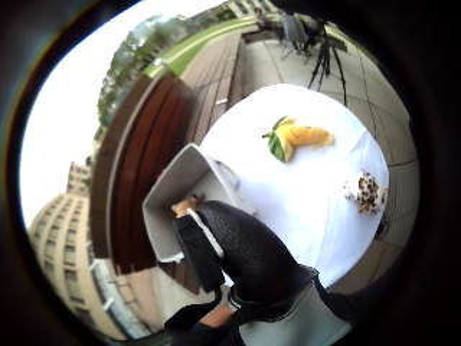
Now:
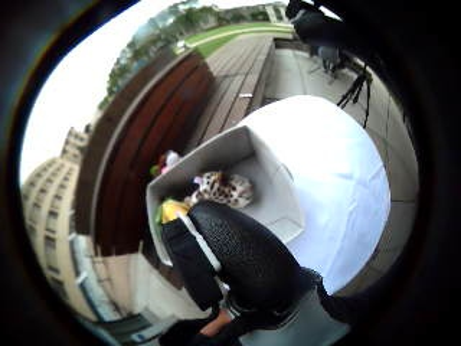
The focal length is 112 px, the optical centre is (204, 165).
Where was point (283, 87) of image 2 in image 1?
[260, 81]
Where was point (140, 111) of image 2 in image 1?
[130, 142]
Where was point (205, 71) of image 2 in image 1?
[182, 87]
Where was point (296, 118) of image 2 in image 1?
[251, 118]
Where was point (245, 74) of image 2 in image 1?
[219, 79]
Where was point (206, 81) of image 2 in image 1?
[185, 96]
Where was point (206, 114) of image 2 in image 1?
[190, 129]
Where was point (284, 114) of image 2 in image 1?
[240, 117]
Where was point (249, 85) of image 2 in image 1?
[224, 90]
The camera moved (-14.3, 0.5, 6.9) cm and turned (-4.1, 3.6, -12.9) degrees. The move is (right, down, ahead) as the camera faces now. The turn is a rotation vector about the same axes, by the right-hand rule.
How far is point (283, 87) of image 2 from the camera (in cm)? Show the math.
Same point in image 1: (260, 81)
Lens distortion: too large to triangulate
Depth ≈ 118.1 cm
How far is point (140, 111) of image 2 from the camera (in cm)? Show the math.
Same point in image 1: (130, 142)
Lens distortion: too large to triangulate
Depth ≈ 73.1 cm
